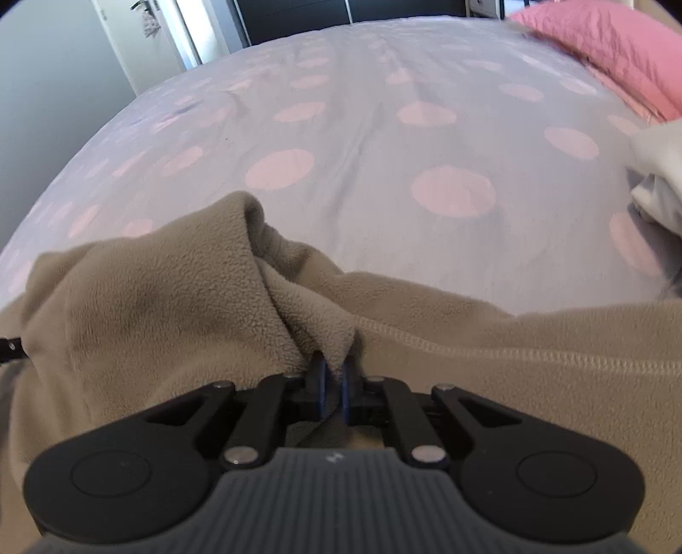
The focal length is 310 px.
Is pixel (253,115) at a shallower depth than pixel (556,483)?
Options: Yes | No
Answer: No
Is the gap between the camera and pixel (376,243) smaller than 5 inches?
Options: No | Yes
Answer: No
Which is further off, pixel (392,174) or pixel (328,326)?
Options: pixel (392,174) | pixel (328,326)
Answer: pixel (392,174)
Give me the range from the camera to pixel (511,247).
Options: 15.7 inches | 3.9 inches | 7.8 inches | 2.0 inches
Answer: 7.8 inches
